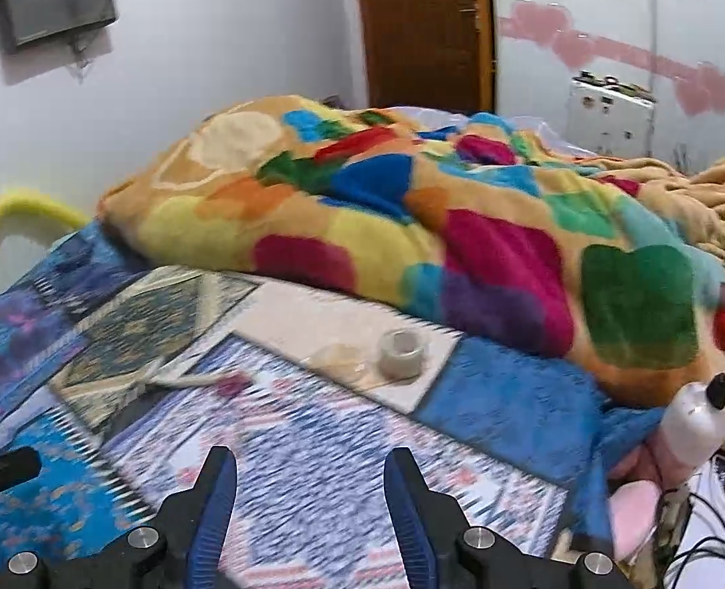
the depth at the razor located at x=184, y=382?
Approx. 33.1 centimeters.
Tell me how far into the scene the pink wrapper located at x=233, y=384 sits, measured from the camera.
Approx. 33.2 centimeters.
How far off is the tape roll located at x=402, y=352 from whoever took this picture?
Approx. 33.8 centimeters.
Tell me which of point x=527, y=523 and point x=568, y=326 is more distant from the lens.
Point x=568, y=326.
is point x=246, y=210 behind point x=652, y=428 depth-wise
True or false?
True.
